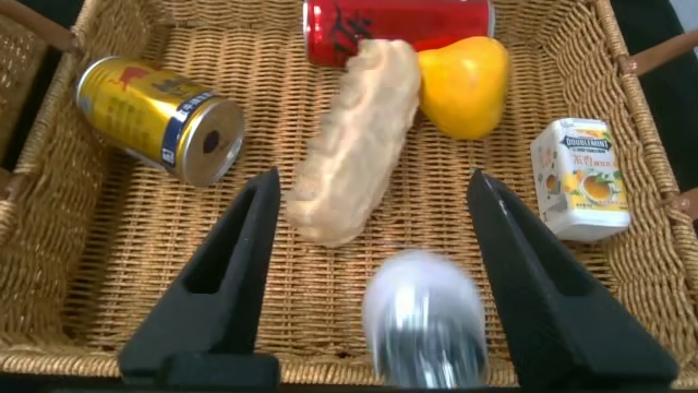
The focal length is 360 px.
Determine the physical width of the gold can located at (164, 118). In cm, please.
The gold can located at (164, 118): about 6.3 centimetres.
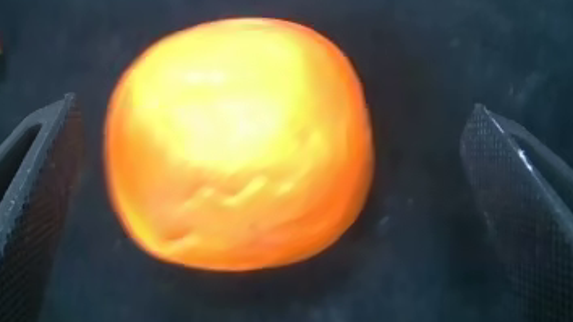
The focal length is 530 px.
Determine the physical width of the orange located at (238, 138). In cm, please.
The orange located at (238, 138): about 6.7 centimetres.
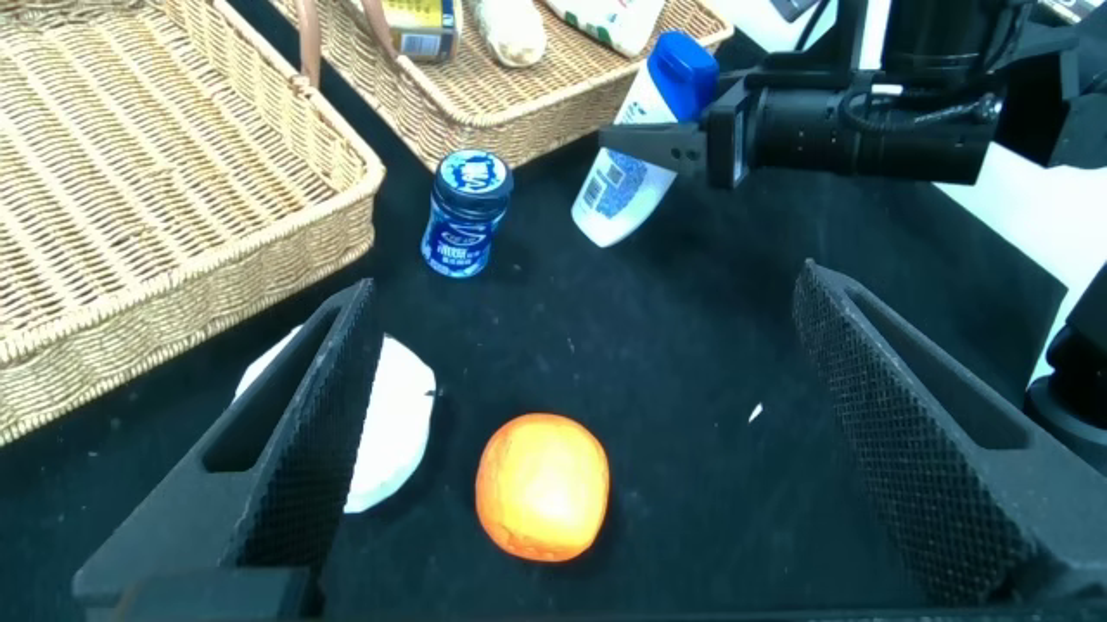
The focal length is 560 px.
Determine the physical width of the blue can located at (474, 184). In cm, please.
The blue can located at (474, 184): about 4.4 centimetres.
